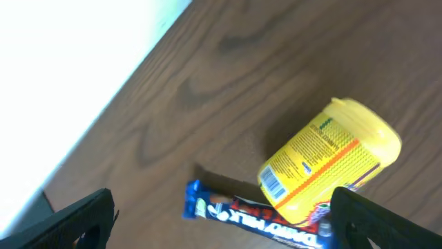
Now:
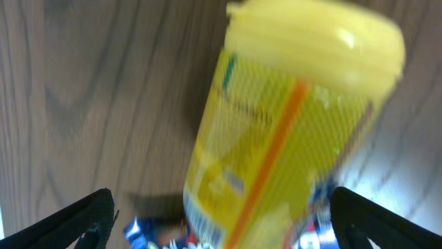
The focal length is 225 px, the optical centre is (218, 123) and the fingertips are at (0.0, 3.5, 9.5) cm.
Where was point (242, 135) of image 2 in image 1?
[321, 149]
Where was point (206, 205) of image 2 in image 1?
[282, 176]
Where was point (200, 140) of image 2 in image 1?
[292, 147]
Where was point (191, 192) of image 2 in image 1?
[273, 169]
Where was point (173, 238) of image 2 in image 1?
[220, 201]
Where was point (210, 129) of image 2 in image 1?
[303, 143]
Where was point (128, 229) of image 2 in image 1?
[190, 184]
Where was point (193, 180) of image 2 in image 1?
[277, 163]
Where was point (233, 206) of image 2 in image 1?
[298, 181]
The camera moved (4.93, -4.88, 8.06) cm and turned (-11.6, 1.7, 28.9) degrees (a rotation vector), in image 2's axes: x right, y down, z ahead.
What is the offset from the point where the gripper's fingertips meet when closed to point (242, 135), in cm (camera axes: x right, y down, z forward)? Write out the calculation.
Same point in image 1: (321, 149)
Lens distortion: small
With the camera's turn undone = (321, 149) rotated by (11.6, -1.7, -28.9) degrees = (304, 53)
Disparity in y = 53 - 135 = -82 px
Pixels from centre = 53 - 123 = -70 px
Depth = (focal length * move down - pixels from centre * move ahead) / disparity = (225 * (-4.88) - (-70) * 8.06) / (-82) = (-1098 - (-564.2)) / (-82) = -533.8 / (-82) = 6.5 cm
Right of the camera = (x - centre x) * depth / focal length = (242 - 218) * 6.5 / 225 = 0.7 cm
Down from the camera = (y - centre y) * depth / focal length = (135 - 123) * 6.5 / 225 = 0.3 cm
From the fingertips = (right, down, depth) - fingertips = (0.7, 0.3, 6.5) - (0.0, 3.5, 9.5) = (0.7, -3.2, -3.0) cm
If I closed now, would that point be between the fingertips? no
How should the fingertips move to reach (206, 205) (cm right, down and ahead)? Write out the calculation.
Same point in image 1: (282, 176)
Lens distortion: small
With the camera's turn undone = (282, 176) rotated by (11.6, -1.7, -28.9) degrees = (280, 96)
Disparity in y = 96 - 205 = -109 px
Pixels from centre = 96 - 123 = -27 px
Depth = (focal length * move down - pixels from centre * move ahead) / disparity = (225 * (-4.88) - (-27) * 8.06) / (-109) = (-1098 - (-217.62)) / (-109) = -880.38 / (-109) = 8.1 cm
Right of the camera = (x - centre x) * depth / focal length = (206 - 218) * 8.1 / 225 = -0.4 cm
Down from the camera = (y - centre y) * depth / focal length = (205 - 123) * 8.1 / 225 = 3.0 cm
From the fingertips = (right, down, depth) - fingertips = (-0.4, 3.0, 8.1) - (0.0, 3.5, 9.5) = (-0.4, -0.5, -1.4) cm
If I closed now, would that point be between the fingertips? maybe
